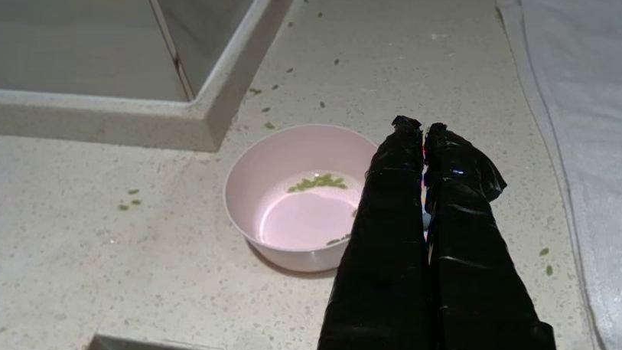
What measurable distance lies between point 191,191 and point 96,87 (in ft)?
0.356

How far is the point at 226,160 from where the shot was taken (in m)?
0.405

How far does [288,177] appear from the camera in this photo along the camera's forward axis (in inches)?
14.76

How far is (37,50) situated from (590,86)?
0.449m

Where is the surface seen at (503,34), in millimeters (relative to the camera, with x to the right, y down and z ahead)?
(196, -143, 498)

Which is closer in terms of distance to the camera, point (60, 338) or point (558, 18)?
point (60, 338)

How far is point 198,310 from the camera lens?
1.053ft

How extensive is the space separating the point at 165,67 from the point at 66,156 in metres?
0.117

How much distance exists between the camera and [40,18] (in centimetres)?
37.1

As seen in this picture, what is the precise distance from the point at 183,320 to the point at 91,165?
162 millimetres

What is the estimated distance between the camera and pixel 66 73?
0.401m

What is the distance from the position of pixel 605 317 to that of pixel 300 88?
1.007 ft

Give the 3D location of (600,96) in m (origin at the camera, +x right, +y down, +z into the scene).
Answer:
(0.256, -0.070, 0.422)

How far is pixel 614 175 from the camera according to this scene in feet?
1.192

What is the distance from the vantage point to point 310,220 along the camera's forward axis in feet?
1.169

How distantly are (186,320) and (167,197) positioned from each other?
102mm

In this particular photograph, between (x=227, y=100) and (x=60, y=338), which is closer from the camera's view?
(x=60, y=338)

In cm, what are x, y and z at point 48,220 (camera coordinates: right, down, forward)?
(-18.3, 3.2, 38.1)

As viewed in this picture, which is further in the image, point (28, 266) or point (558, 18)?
point (558, 18)

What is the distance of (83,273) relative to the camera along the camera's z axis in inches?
13.68

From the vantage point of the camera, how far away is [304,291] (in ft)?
1.057
